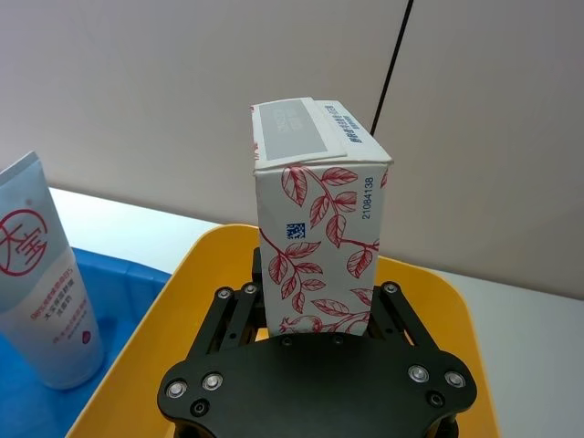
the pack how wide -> Roughly 35 mm
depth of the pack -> Roughly 105 mm
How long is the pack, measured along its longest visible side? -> Roughly 86 mm
